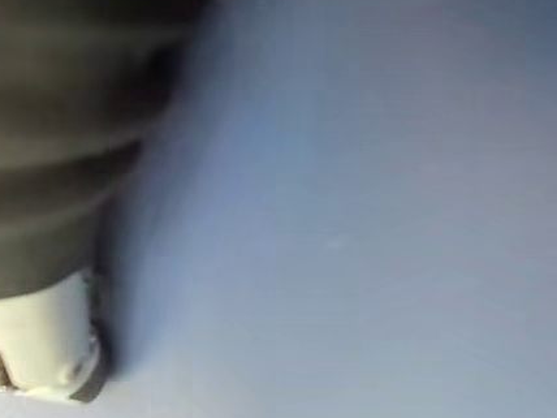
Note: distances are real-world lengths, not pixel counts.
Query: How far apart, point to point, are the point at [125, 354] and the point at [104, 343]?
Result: About 6 mm apart.
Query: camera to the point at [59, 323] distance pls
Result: Its depth is about 74 mm.
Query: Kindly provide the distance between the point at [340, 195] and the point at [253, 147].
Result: About 17 mm.
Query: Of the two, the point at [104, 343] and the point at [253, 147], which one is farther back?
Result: The more distant is the point at [104, 343].
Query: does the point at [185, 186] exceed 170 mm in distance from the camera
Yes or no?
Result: no
